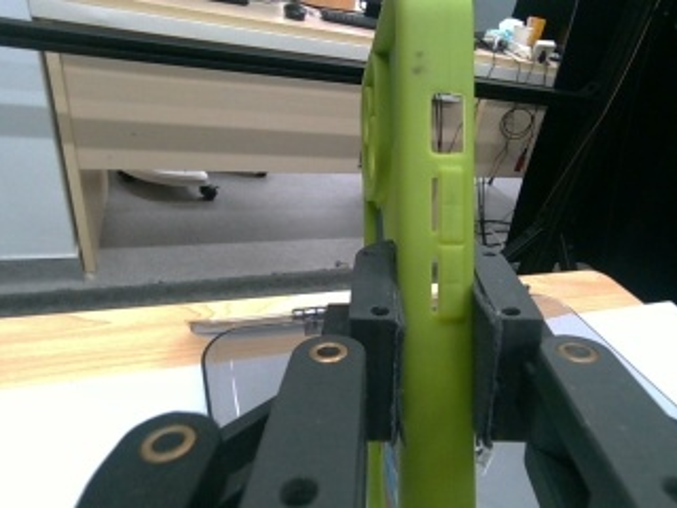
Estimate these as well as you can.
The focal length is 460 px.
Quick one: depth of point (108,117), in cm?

121.1cm.

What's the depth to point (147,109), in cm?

122.6cm.

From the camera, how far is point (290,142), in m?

1.391m.

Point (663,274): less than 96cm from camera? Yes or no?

No.

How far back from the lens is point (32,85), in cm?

109.8cm.

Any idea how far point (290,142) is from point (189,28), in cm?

40.7cm.

